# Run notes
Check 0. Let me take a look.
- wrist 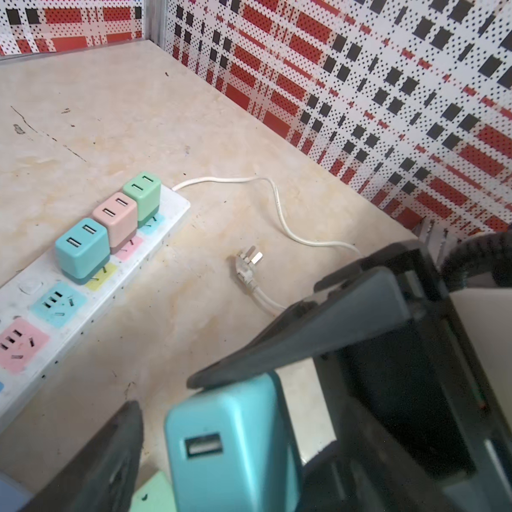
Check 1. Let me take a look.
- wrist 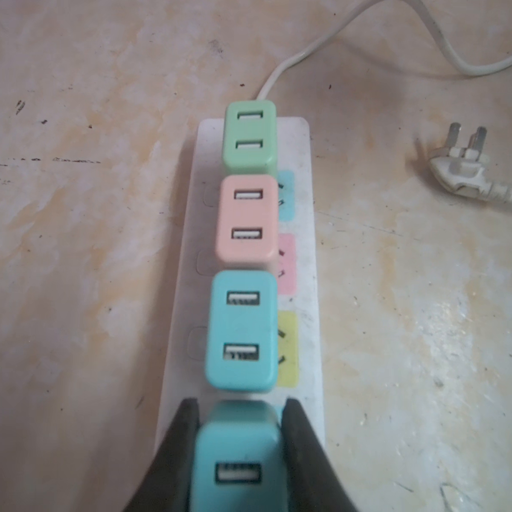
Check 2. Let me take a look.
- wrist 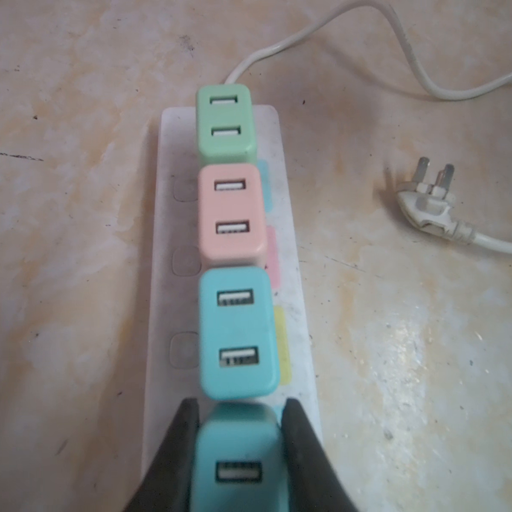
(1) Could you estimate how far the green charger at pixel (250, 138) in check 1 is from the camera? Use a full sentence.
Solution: The green charger at pixel (250, 138) in check 1 has a depth from the camera of 13.4 cm.
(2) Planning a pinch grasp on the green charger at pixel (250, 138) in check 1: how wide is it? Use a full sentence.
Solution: To grasp the green charger at pixel (250, 138) in check 1, the gripper must open about 2.5 cm.
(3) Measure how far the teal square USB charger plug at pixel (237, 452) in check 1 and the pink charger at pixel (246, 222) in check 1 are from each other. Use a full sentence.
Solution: The vector from the teal square USB charger plug at pixel (237, 452) in check 1 to the pink charger at pixel (246, 222) in check 1 has a length of 7.4 cm.
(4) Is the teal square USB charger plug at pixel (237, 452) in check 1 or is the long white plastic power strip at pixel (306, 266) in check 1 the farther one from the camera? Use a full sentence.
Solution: Ranking the teal square USB charger plug at pixel (237, 452) in check 1 and the long white plastic power strip at pixel (306, 266) in check 1 by depth, the farther comes out as the long white plastic power strip.
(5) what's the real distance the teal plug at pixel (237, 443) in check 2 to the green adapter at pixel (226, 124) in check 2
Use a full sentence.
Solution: The real-world distance between the teal plug at pixel (237, 443) in check 2 and the green adapter at pixel (226, 124) in check 2 is approximately 11.0 cm.
